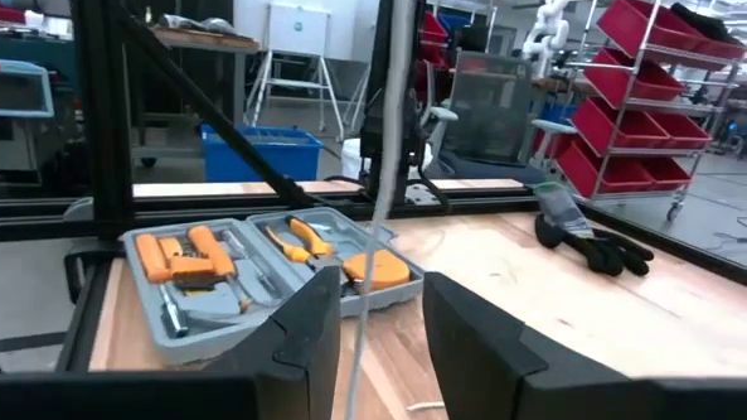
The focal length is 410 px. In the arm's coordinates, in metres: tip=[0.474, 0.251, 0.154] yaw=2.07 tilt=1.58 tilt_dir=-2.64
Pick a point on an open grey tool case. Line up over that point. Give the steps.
Open grey tool case: at (256, 271)
Going straight down, the gripper lands: below the image
Offset right in the image ≈ -0.090 m
Offset up in the image ≈ 0.243 m
Image right, in the arm's axes = (cos(yaw), sin(yaw)) = (cos(2.07), sin(2.07)) = (-0.479, 0.878)
Image up, in the arm's axes = (-sin(yaw), cos(yaw)) = (-0.878, -0.479)
Move = offset right × image right + offset up × image up = -0.090 × (-0.479, 0.878) + 0.243 × (-0.878, -0.479) = (-0.170, -0.195) m
Goal = tip + move = (0.474, 0.251) + (-0.170, -0.195) = (0.304, 0.056) m
Distance to move = √((-0.170)² + (-0.195)²) = 0.259 m
Lined up already (within 0.02 m)? 0.259 ≥ 0.02, so no
